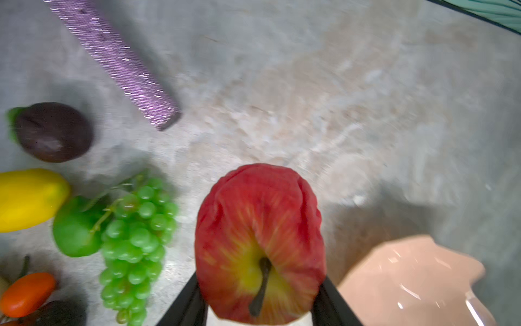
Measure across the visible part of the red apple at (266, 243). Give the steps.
Actual size ≈ 5.2 cm
Edge pixels: (194, 249), (323, 240)
Apparent size = sqrt((323 - 194)^2 + (249 - 240)^2) = 129 px
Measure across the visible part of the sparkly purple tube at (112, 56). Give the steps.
Actual size ≈ 3.6 cm
Edge pixels: (102, 66), (126, 45)
Apparent size = sqrt((126 - 102)^2 + (66 - 45)^2) = 32 px
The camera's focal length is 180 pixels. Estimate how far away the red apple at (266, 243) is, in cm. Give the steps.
Depth = focal length * actual size / apparent size = 180 * 5.2 / 129 = 7.3 cm
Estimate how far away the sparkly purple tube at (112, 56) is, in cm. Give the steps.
Depth = focal length * actual size / apparent size = 180 * 3.6 / 32 = 20.2 cm
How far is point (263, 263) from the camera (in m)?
0.076
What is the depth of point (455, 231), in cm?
31.6
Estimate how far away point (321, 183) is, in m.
0.281
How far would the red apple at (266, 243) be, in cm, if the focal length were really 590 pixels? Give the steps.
Depth = focal length * actual size / apparent size = 590 * 5.2 / 129 = 23.8 cm
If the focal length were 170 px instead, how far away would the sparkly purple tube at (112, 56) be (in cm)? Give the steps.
Depth = focal length * actual size / apparent size = 170 * 3.6 / 32 = 19.1 cm
